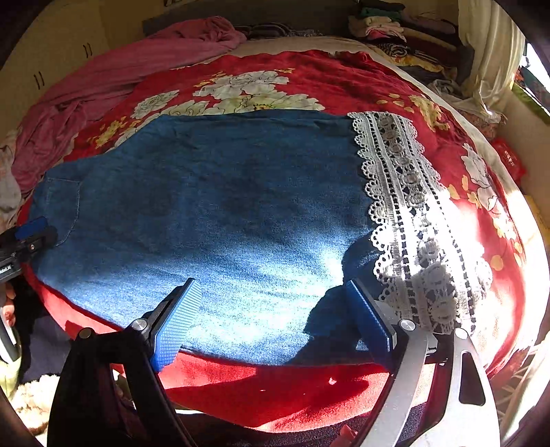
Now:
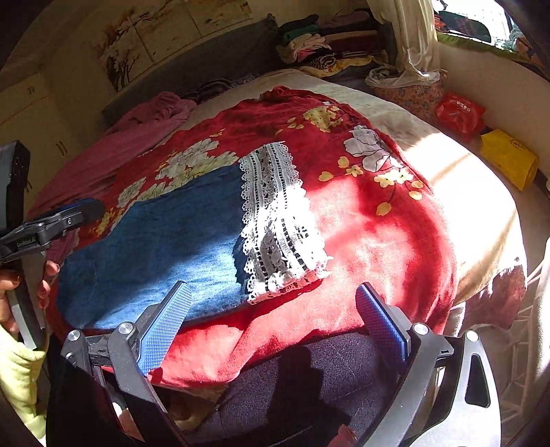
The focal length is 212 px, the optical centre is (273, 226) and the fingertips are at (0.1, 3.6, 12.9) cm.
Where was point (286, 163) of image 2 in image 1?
[418, 152]
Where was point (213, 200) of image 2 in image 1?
[307, 152]
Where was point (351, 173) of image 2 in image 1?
[474, 202]
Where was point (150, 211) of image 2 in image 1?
[184, 132]
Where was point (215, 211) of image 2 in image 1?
[313, 173]
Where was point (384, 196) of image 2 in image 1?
[499, 248]
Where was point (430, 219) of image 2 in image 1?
[524, 293]
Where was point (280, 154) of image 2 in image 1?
[410, 136]
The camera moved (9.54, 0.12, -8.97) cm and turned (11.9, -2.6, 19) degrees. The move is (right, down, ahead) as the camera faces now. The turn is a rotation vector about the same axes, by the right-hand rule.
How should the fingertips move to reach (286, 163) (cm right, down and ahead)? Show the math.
Same point in image 1: (418, 152)
Lens distortion: too large to triangulate
Depth by eye ≈ 24.2 cm
Right of the camera ≈ 1.6 cm
Down from the camera ≈ -7.4 cm
From the fingertips = (right, down, depth) − fingertips = (1.6, -7.4, 24.2) − (0.1, 3.6, 12.9) = (1.5, -11.0, 11.3) cm
Would the fingertips close on that exact spot? no
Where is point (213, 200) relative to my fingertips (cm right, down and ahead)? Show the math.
Same point in image 1: (307, 152)
Lens distortion: small
Corrected for the turn = (307, 152) rotated by (-11.9, 2.6, -19) degrees = (297, 190)
Disparity in x = 297 − 213 = 84 px
Pixels from centre = 297 − 273 = 24 px
Depth = (focal length × move right − pixels from centre × move ahead) / disparity = (212 × 9.54 − 24 × (-8.97)) / 84 = (2022.48 − (-215.28)) / 84 = 2237.76 / 84 = 26.6 cm
Right of the camera ≈ -7.8 cm
Down from the camera ≈ -3.4 cm
From the fingertips = (right, down, depth) − fingertips = (-7.8, -3.4, 26.6) − (0.1, 3.6, 12.9) = (-7.9, -7.0, 13.7) cm
Would the fingertips close on that exact spot? no
